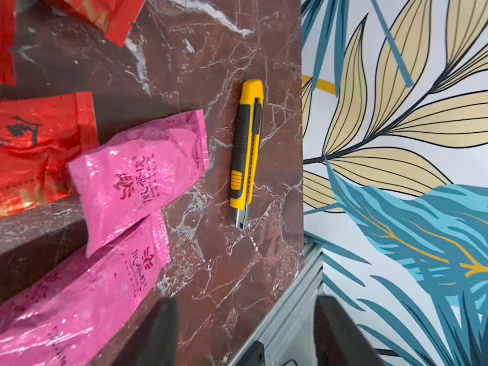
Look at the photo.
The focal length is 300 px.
Which half of the photo should I crop off to keep the pink tea bag at 131,176, left or right?
(A) left (B) right
(B) right
Which way should the pink tea bag at 131,176 slide to get farther from the centre of the photo, left or right?
(A) left (B) right
(A) left
